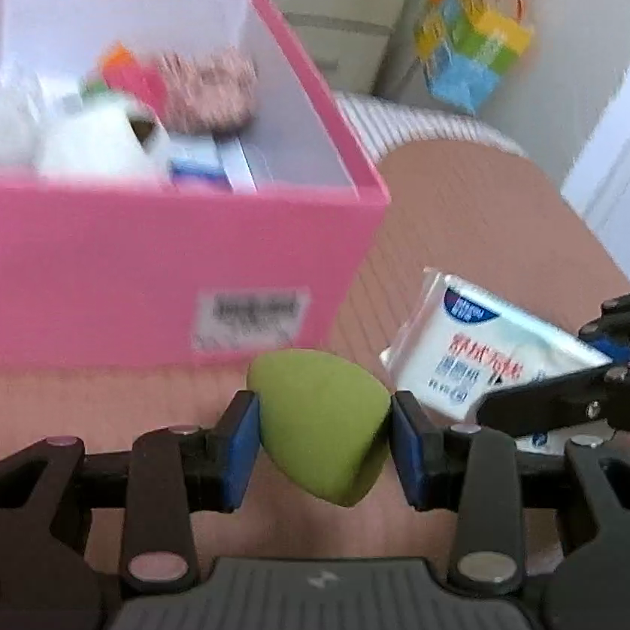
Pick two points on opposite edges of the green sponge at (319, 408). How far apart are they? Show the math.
Physical size ≈ 3.6 cm
Endpoints: (291, 479), (340, 358)
Size in the image = √((340 − 291)² + (479 − 358)²) = 131 px
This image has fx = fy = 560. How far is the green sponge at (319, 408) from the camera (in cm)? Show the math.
Depth = focal length × physical size ÷ size in the image = 560 × 3.6 ÷ 131 = 15.4 cm
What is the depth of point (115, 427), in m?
0.234
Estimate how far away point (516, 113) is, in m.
0.946
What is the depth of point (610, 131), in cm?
79.6
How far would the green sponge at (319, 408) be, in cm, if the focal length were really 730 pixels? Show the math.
Depth = focal length × physical size ÷ size in the image = 730 × 3.6 ÷ 131 = 20.1 cm
